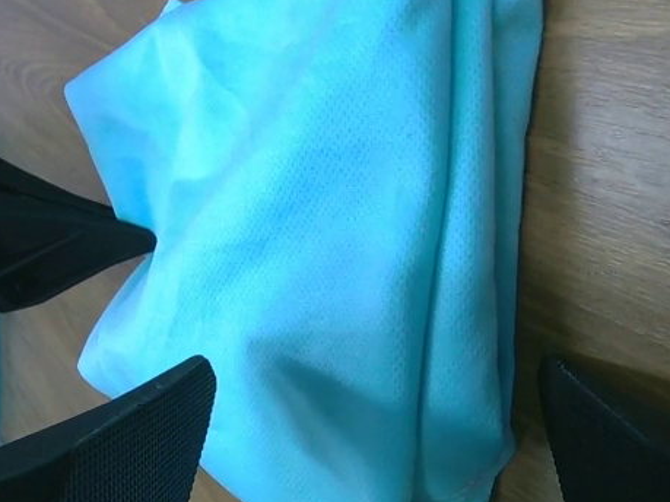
claw tip to the teal cloth located at column 310, row 130 distance - 2.5 in
